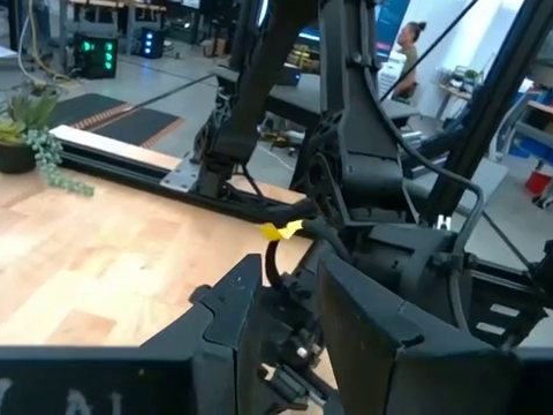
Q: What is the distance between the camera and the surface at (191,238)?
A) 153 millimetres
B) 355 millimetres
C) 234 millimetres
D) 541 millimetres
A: D)
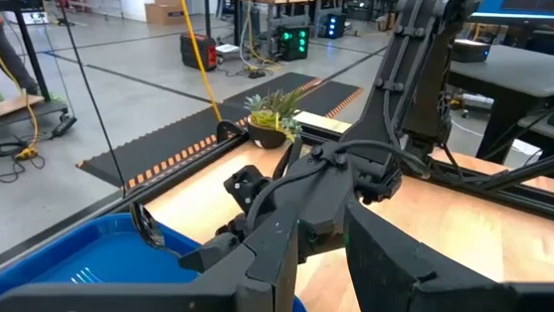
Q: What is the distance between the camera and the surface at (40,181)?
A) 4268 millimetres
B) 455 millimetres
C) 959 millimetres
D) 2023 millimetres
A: D)
